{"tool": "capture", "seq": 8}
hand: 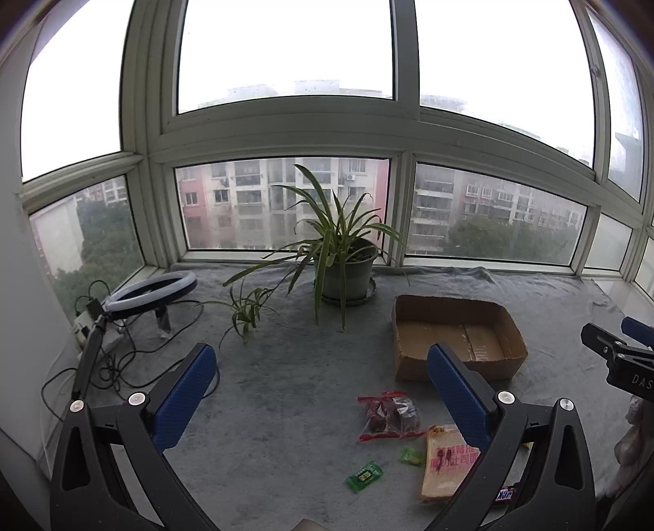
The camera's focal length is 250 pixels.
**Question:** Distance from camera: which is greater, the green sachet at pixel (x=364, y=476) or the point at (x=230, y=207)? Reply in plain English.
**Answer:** Between the point at (x=230, y=207) and the green sachet at pixel (x=364, y=476), the one that lies farther from the camera is the point at (x=230, y=207).

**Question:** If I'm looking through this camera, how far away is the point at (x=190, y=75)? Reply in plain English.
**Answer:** The camera sees the point at (x=190, y=75) at a depth of 47.1cm.

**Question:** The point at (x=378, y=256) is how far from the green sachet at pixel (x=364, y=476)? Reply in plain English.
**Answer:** A straight line from the green sachet at pixel (x=364, y=476) to the point at (x=378, y=256) would be 59.4cm long.

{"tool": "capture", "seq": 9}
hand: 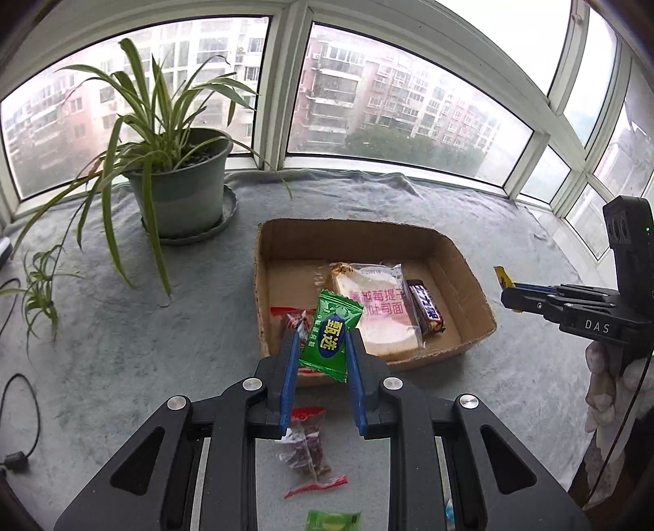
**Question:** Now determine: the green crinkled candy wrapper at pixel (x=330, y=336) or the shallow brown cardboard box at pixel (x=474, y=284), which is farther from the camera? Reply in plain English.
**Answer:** Comparing the shallow brown cardboard box at pixel (x=474, y=284) and the green crinkled candy wrapper at pixel (x=330, y=336), the more distant object is the shallow brown cardboard box.

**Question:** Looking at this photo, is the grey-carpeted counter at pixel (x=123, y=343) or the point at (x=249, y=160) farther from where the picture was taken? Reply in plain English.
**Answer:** Out of the grey-carpeted counter at pixel (x=123, y=343) and the point at (x=249, y=160), the one further from the camera is the point at (x=249, y=160).

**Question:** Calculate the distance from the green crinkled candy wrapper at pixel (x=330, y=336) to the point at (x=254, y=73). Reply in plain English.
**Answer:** The real-world distance between the green crinkled candy wrapper at pixel (x=330, y=336) and the point at (x=254, y=73) is approximately 44.8cm.

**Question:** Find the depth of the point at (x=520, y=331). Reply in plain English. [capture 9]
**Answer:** The distance from the camera to the point at (x=520, y=331) is 32.3cm.

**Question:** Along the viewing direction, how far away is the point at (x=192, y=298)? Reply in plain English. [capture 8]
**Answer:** From where the picture was taken, the point at (x=192, y=298) is about 57.8cm away.

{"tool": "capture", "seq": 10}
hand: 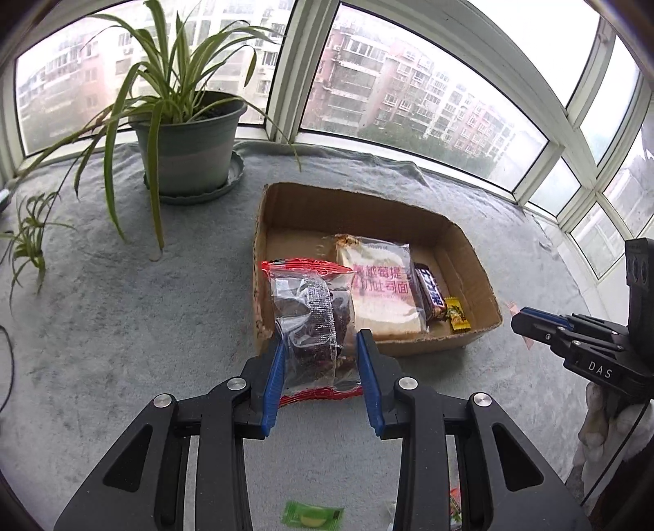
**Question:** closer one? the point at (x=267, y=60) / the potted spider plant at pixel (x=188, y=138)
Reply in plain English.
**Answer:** Between the point at (x=267, y=60) and the potted spider plant at pixel (x=188, y=138), the one closer to the camera is the potted spider plant at pixel (x=188, y=138).

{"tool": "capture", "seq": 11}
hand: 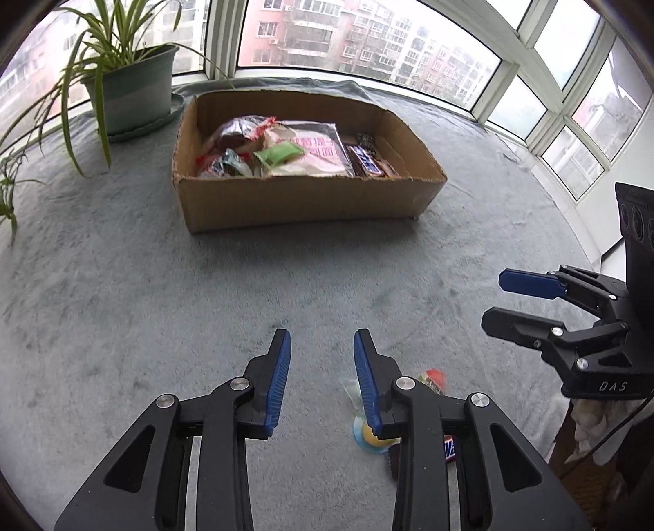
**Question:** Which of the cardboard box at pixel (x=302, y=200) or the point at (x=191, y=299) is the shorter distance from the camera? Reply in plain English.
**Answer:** Between the cardboard box at pixel (x=302, y=200) and the point at (x=191, y=299), the one more in the foreground is the point at (x=191, y=299).

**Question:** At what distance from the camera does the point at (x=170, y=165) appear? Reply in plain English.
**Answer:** In this image, the depth of the point at (x=170, y=165) is roughly 23.0cm.

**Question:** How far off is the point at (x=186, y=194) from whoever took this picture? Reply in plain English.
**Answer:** The distance from the camera to the point at (x=186, y=194) is 15.3cm.

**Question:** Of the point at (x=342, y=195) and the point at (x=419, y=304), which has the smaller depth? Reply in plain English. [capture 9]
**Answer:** For the point at (x=342, y=195) versus the point at (x=419, y=304), closer to the camera is the point at (x=419, y=304).

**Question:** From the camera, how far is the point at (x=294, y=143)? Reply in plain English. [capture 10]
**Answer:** The camera sees the point at (x=294, y=143) at a depth of 43.5cm.

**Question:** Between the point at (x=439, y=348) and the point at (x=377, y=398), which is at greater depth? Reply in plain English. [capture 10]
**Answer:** Of the point at (x=439, y=348) and the point at (x=377, y=398), the more remote from the camera is the point at (x=439, y=348).

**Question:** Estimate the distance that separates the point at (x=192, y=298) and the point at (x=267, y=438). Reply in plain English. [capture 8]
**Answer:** Between the point at (x=192, y=298) and the point at (x=267, y=438), the distance is 41.6cm.

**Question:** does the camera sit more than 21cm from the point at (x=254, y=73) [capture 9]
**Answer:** yes

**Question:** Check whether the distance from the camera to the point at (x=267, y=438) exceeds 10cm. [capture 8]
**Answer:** yes

